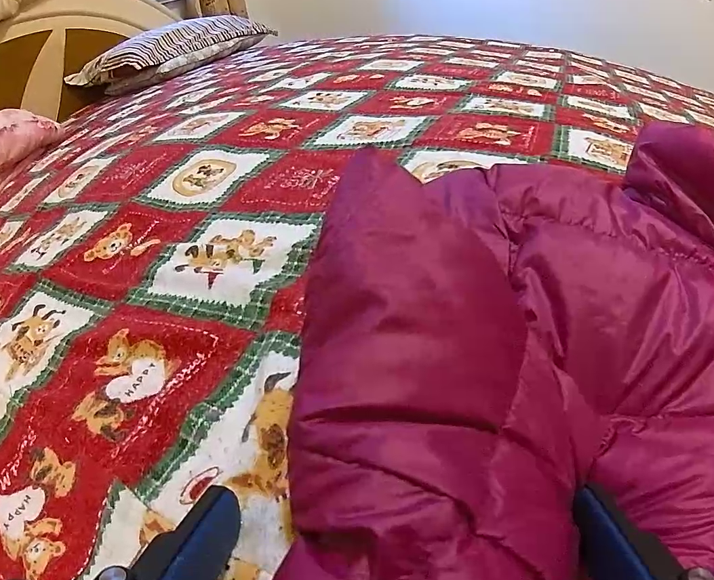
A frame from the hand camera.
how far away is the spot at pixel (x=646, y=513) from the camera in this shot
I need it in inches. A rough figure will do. 3 in.
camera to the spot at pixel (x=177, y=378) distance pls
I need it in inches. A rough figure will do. 6 in.
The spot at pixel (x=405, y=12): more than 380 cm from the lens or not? No.
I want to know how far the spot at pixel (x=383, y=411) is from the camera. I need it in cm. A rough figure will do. 7 cm.
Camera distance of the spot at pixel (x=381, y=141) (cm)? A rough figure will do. 30 cm.
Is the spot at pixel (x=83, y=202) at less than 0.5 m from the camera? Yes.
